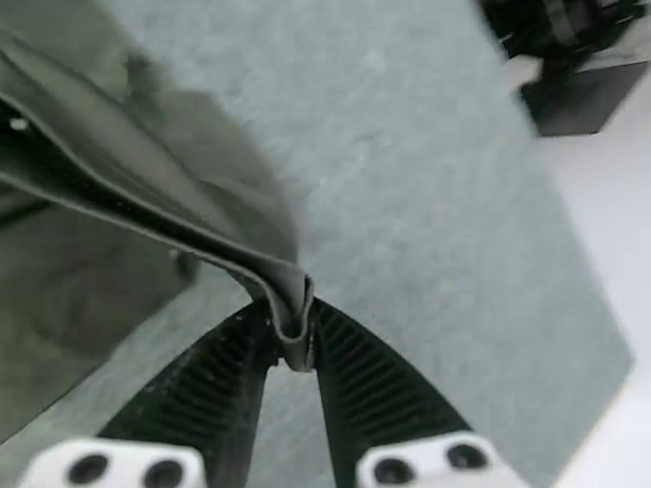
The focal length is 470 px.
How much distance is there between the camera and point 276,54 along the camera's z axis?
11.86 inches

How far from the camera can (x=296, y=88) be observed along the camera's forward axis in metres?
0.310

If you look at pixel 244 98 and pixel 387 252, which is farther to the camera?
pixel 387 252

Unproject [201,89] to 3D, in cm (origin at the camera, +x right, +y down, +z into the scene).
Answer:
(-7.6, -9.4, 28.3)

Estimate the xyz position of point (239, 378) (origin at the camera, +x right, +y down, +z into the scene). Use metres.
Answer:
(-0.018, 0.028, 0.099)

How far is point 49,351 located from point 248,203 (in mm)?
136

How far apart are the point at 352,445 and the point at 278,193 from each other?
0.241 meters

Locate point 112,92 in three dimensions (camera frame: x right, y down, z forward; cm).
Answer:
(-11.4, -8.1, 24.9)

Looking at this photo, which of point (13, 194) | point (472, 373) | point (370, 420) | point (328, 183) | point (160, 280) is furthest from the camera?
point (472, 373)

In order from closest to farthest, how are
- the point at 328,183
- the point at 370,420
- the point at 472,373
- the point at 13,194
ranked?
the point at 370,420 → the point at 13,194 → the point at 328,183 → the point at 472,373

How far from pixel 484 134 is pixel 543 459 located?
333mm

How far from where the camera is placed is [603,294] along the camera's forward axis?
485 mm

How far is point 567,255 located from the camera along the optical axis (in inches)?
17.80

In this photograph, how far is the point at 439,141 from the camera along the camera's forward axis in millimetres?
368

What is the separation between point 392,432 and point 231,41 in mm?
268

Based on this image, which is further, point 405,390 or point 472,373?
point 472,373

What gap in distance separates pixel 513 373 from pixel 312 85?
31.8 centimetres

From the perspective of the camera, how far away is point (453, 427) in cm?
8.5

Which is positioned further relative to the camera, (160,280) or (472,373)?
(472,373)

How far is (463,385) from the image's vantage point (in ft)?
1.356

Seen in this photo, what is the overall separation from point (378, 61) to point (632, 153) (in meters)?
0.606

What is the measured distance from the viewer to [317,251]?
33.3cm

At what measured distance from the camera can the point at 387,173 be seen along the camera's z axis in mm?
351
